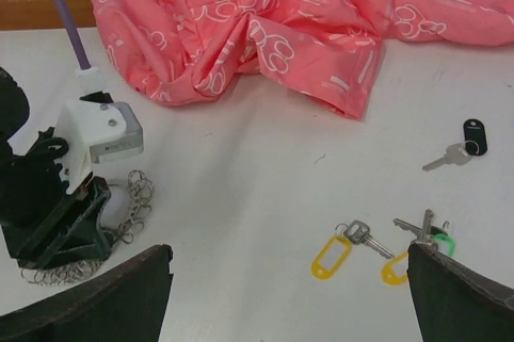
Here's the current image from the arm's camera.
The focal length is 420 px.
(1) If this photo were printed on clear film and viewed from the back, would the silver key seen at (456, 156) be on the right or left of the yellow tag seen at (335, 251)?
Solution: left
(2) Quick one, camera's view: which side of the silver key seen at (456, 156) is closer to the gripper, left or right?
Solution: left
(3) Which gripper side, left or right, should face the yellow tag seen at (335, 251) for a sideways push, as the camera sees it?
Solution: right
